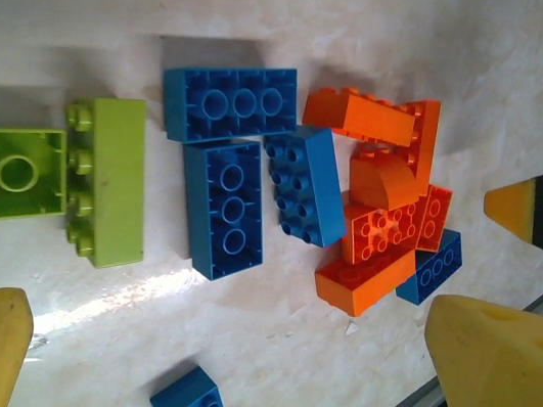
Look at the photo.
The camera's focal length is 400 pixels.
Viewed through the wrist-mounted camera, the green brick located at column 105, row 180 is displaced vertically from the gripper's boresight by 0.1 in up.
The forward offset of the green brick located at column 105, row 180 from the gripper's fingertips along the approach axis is 2.4 in.
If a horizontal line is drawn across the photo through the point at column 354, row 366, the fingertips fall above it.
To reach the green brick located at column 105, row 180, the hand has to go left.
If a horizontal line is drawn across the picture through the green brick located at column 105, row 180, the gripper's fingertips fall below it.
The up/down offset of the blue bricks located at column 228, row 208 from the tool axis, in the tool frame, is 1.4 in down.
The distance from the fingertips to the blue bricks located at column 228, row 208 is 4.2 in.
